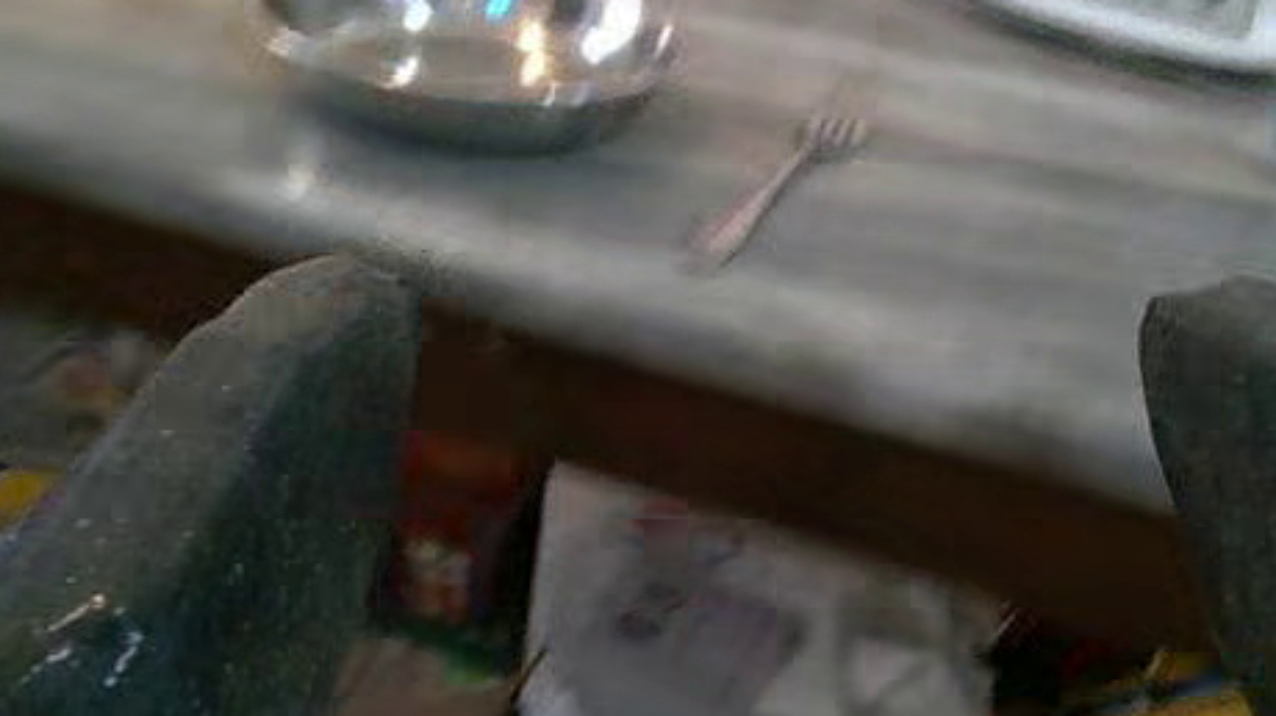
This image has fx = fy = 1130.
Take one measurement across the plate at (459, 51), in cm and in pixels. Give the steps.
Real size ≈ 13.6 cm
Opposite edges: (259, 27), (661, 76)
Apparent size = sqrt((661 - 259)^2 + (76 - 27)^2) = 405 px
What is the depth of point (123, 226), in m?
0.35
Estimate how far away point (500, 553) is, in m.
1.06
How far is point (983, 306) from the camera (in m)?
0.34
